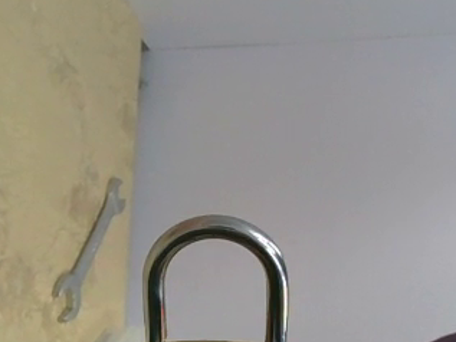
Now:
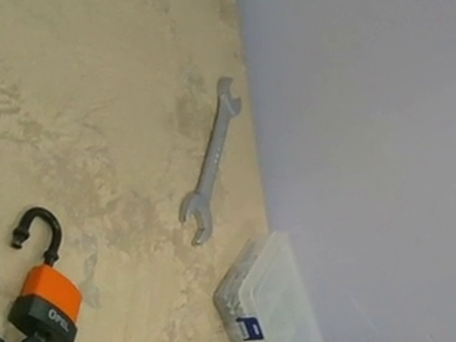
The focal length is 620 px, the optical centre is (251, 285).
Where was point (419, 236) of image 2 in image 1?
out of view
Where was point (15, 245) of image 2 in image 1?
out of view
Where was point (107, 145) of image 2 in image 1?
[6, 209]
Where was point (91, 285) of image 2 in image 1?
out of view
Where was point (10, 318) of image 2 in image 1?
out of view
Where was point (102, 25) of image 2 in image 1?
[27, 104]
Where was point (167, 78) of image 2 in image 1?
[69, 165]
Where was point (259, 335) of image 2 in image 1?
out of view
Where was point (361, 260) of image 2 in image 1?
out of view
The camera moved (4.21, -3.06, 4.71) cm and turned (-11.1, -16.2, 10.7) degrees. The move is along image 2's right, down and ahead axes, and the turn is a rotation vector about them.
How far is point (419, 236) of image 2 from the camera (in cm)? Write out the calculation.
Match in image 1: out of view, so can't triangulate
Depth by eye ≈ 74.4 cm
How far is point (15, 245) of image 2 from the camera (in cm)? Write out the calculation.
Match in image 1: out of view, so can't triangulate
Depth by eye ≈ 39.8 cm
